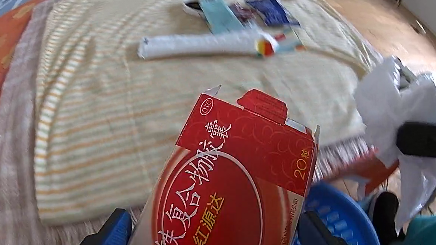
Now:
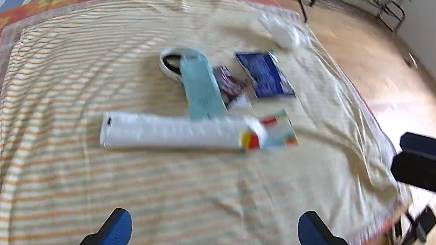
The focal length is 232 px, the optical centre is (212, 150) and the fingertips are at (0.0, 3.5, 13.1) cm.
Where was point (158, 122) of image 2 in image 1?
[188, 38]
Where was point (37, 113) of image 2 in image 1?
[80, 47]
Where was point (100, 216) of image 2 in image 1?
[141, 103]
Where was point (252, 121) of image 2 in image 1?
[265, 33]
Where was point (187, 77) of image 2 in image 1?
[207, 11]
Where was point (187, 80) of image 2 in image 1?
[207, 12]
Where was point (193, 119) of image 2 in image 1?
[216, 33]
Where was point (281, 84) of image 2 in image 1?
[287, 17]
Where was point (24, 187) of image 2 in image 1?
[67, 96]
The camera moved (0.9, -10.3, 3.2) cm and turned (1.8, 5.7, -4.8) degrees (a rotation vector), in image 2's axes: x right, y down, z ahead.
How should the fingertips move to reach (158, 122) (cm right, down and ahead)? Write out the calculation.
Match in image 1: (188, 38)
Lens distortion: too large to triangulate
Estimated depth ≈ 22.3 cm
Right of the camera ≈ -5.4 cm
Down from the camera ≈ -2.7 cm
Offset = (right, down, depth) − fingertips = (-5.4, -2.7, 22.3) − (0.0, 3.5, 13.1) = (-5.4, -6.2, 9.2) cm
Between the fingers? no
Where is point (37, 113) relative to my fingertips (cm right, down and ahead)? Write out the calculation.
Match in image 1: (80, 47)
Lens distortion: too large to triangulate
Estimated depth ≈ 20.6 cm
Right of the camera ≈ -20.0 cm
Down from the camera ≈ -4.2 cm
Offset = (right, down, depth) − fingertips = (-20.0, -4.2, 20.6) − (0.0, 3.5, 13.1) = (-20.0, -7.7, 7.5) cm
Between the fingers? no
